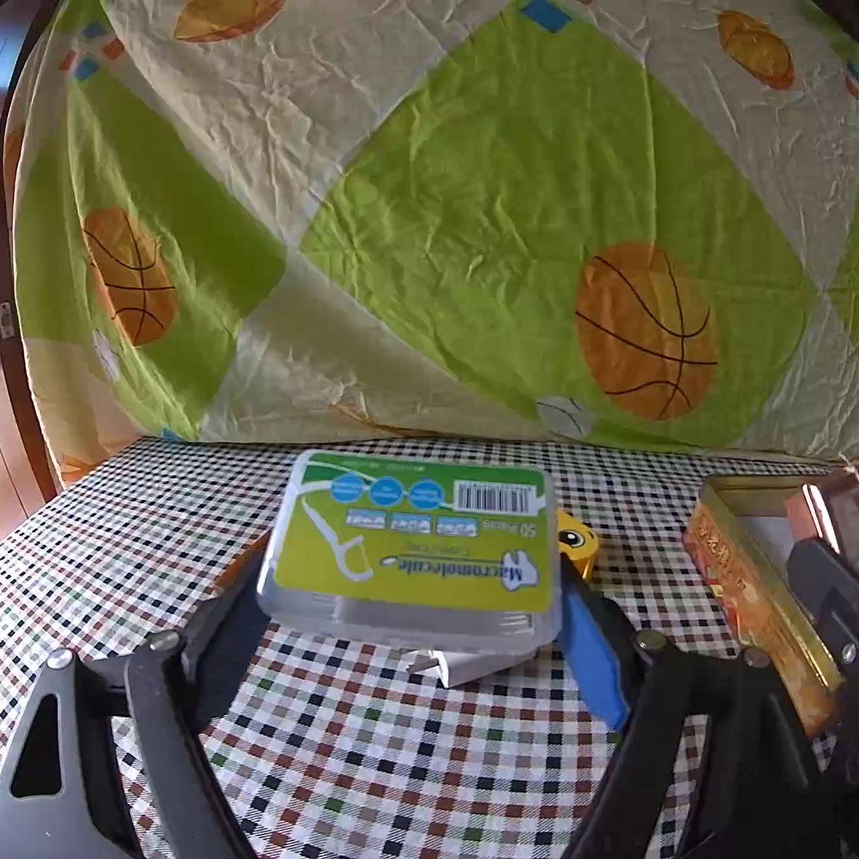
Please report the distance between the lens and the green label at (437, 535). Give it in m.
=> around 0.101 meters
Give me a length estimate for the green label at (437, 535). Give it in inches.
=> around 2.7 inches
